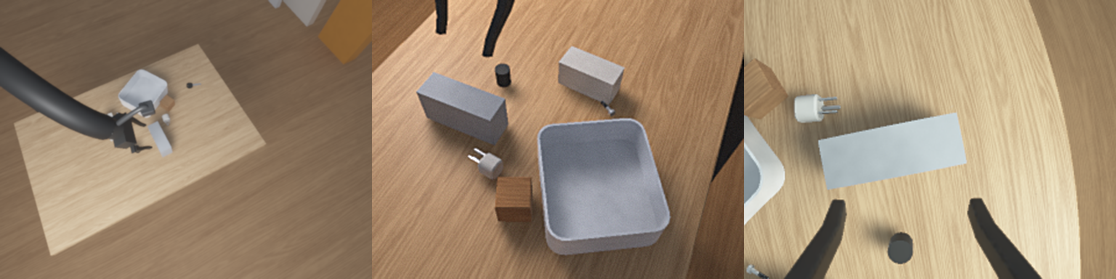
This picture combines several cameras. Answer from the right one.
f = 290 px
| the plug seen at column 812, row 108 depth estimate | 243 millimeters |
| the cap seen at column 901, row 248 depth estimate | 239 millimeters |
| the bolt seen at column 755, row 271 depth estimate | 245 millimeters |
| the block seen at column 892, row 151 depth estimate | 217 millimeters |
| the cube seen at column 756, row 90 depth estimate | 227 millimeters |
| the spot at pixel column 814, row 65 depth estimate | 272 millimeters |
